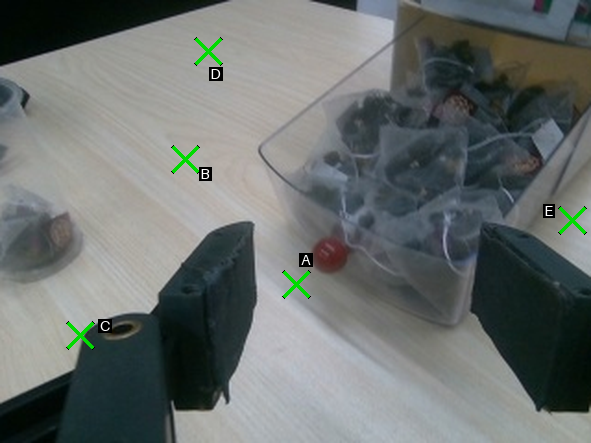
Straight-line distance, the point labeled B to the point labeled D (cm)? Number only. 21.9
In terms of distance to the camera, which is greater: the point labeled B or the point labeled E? point labeled B
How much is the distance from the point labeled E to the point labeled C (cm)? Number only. 28.6
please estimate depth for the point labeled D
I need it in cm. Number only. 47.2
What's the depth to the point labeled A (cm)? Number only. 21.9
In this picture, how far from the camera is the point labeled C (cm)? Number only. 21.0
